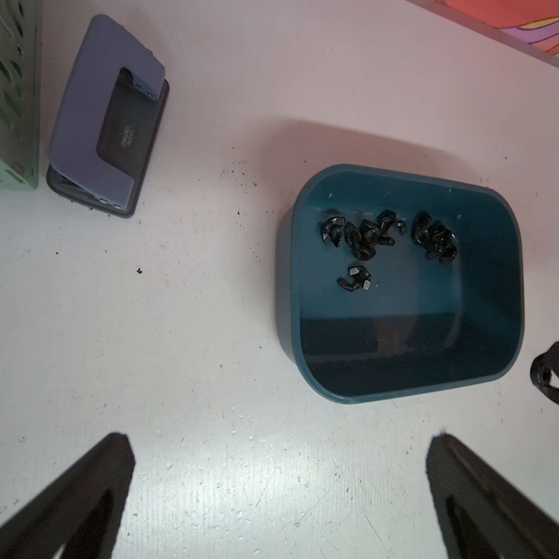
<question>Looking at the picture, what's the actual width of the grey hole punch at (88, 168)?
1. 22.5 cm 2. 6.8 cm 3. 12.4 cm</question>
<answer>2</answer>
